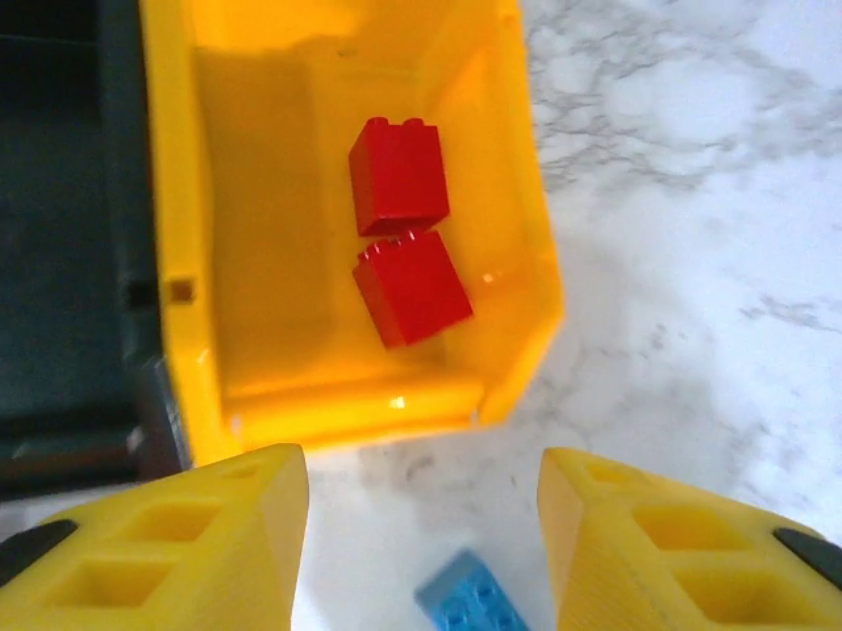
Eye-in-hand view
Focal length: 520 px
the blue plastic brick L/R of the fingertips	right
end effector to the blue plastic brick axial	6 centimeters
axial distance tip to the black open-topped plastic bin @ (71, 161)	13 centimeters
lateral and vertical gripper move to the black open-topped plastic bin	left: 14 centimeters; up: 3 centimeters
